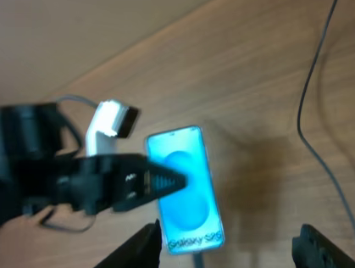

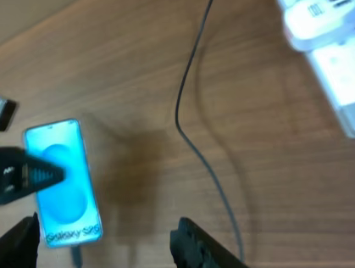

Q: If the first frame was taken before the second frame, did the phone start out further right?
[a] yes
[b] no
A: a
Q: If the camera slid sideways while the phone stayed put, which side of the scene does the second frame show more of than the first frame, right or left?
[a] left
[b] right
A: b
